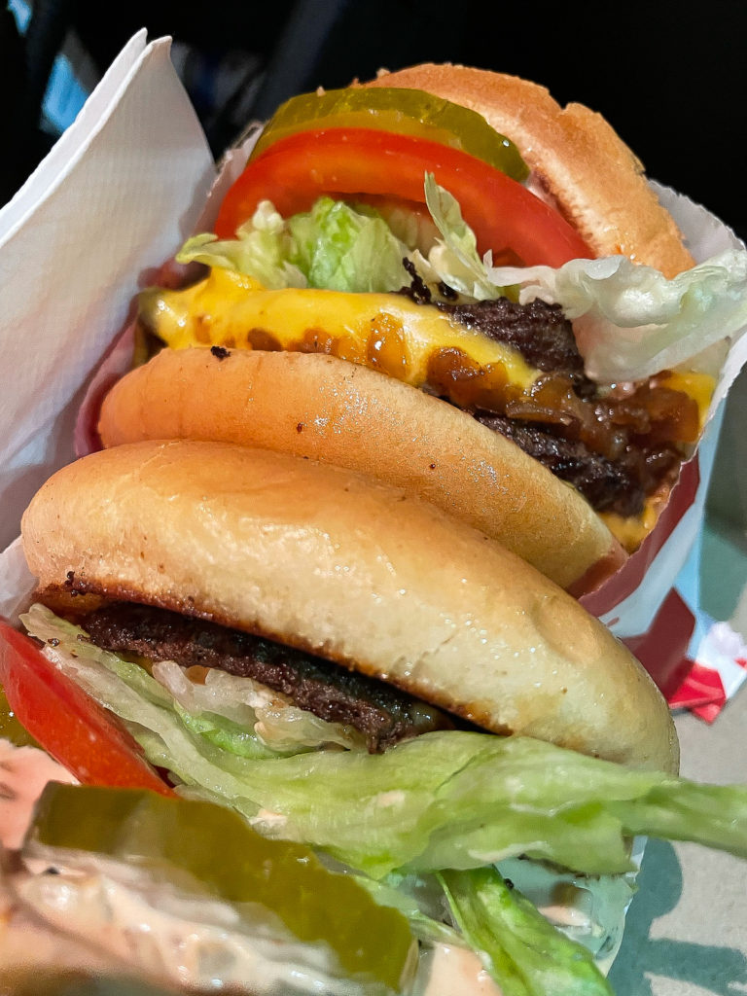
Q: Can you estimate how far the tomato slice near x=401, y=179 is from the green pickle near x=231, y=870? (in cm)
A: about 12.6 cm
Q: quick q: the melted cheese slice near x=326, y=328 farther from cam than pixel x=579, y=718? Reply YES or NO.
A: YES
Q: Can you see whether the green pickle near x=231, y=870 or the tomato slice near x=401, y=179 is farther from the camera?
A: the tomato slice
Q: I'd like to know the distance between the grilled beef patty near x=266, y=667 and pixel x=532, y=157. (in cm)
A: about 11.3 cm
